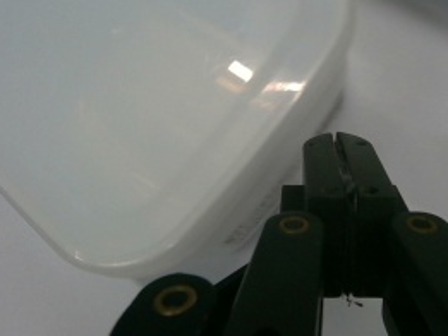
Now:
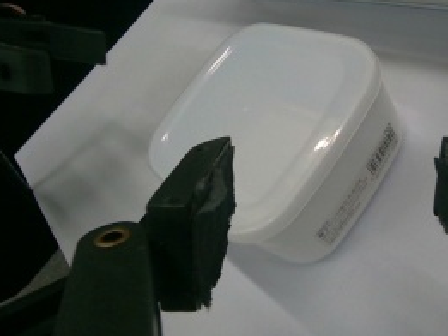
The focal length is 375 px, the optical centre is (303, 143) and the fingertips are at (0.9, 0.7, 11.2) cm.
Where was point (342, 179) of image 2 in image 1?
[272, 172]
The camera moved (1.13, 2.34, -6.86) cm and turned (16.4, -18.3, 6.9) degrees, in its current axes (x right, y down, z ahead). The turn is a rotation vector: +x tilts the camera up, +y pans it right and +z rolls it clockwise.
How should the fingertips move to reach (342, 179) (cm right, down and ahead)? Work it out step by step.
In image 1: (272, 172)
Lens distortion: small
Corrected for the turn = (272, 172) rotated by (-16.4, 18.3, -6.9) degrees = (407, 285)
Parallax in y = 285 − 179 = 106 px
Pixels from centre = 285 − 143 = 142 px
Depth = (focal length × move down − pixels from centre × move ahead) ÷ parallax = (375 × 2.34 − 142 × (-6.86)) ÷ 106 = (877.5 − (-974.12)) ÷ 106 = 1851.62 ÷ 106 = 17.5 cm
Right of the camera = (x − centre x) × depth ÷ focal length = (342 − 303) × 17.5 ÷ 375 = 1.8 cm
Down from the camera = (y − centre y) × depth ÷ focal length = (179 − 143) × 17.5 ÷ 375 = 1.7 cm
Offset = (right, down, depth) − fingertips = (1.8, 1.7, 17.5) − (0.9, 0.7, 11.2) = (0.9, 1.0, 6.3) cm
Between the fingers? no
